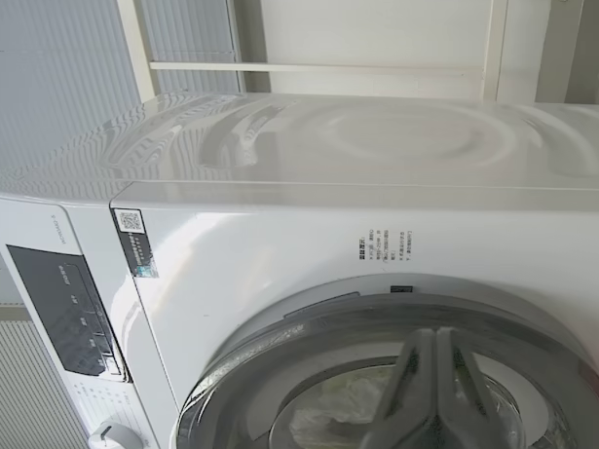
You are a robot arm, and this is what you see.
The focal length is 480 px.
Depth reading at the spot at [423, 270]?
I'd estimate 38.8 centimeters.
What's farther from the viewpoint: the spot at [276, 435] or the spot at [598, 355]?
The spot at [276, 435] is farther.
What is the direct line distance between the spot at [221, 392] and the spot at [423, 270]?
They're about 20.7 centimeters apart.
